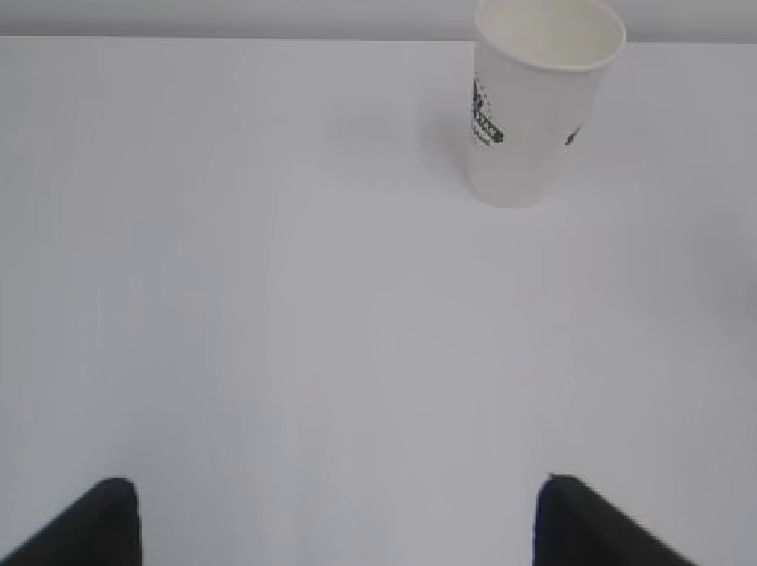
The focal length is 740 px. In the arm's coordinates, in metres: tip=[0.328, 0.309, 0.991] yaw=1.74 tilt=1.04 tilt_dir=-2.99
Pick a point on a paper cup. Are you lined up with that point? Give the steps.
Paper cup: at (538, 98)
Going straight down, the gripper lands: below the picture
Error right in the picture ≈ 0.120 m
Error up in the picture ≈ 0.323 m
Picture right, in the arm's axes = (cos(yaw), sin(yaw)) = (cos(1.74), sin(1.74)) = (-0.168, 0.986)
Picture up, in the arm's axes = (-sin(yaw), cos(yaw)) = (-0.986, -0.168)
Move = error right × picture right + error up × picture up = 0.120 × (-0.168, 0.986) + 0.323 × (-0.986, -0.168) = (-0.339, 0.064) m
New position = tip + move = (0.328, 0.309) + (-0.339, 0.064) = (-0.011, 0.373) m
Length of the move = √((-0.339)² + 0.064²) = 0.345 m
Lined up (within 0.02 m)? 0.345 ≥ 0.02, so no
